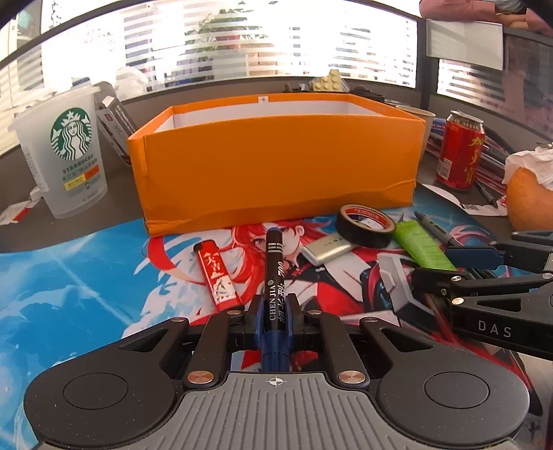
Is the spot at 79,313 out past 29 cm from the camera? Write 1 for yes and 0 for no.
0
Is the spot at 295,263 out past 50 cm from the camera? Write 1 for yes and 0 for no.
0
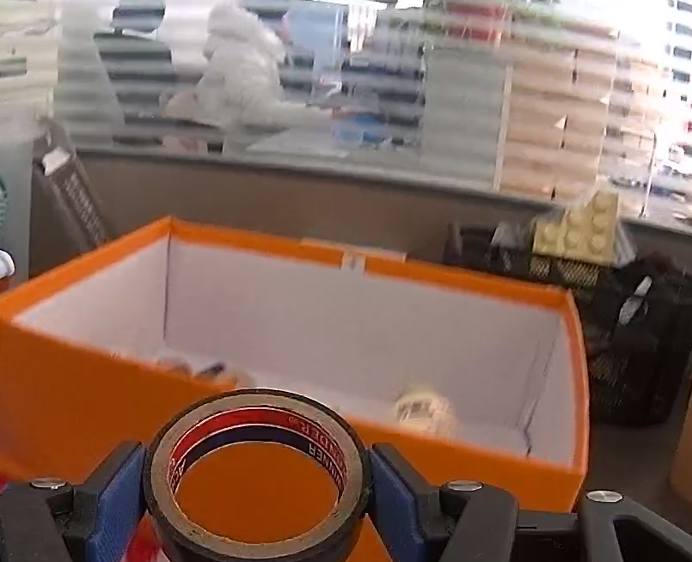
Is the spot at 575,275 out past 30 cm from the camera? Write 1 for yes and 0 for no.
1
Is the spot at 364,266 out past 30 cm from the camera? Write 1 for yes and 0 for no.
1
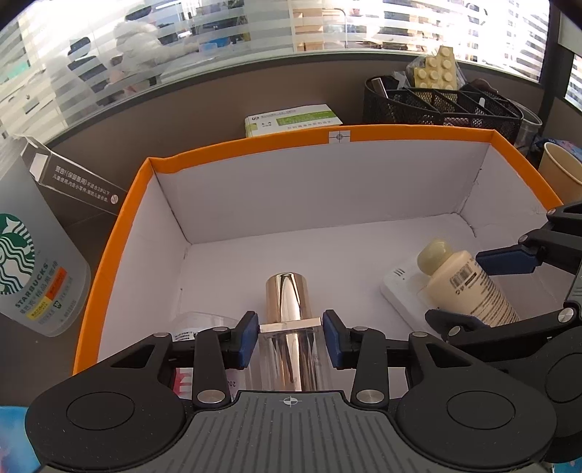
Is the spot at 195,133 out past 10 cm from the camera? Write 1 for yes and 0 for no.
1
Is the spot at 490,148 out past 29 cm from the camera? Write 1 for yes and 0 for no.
0
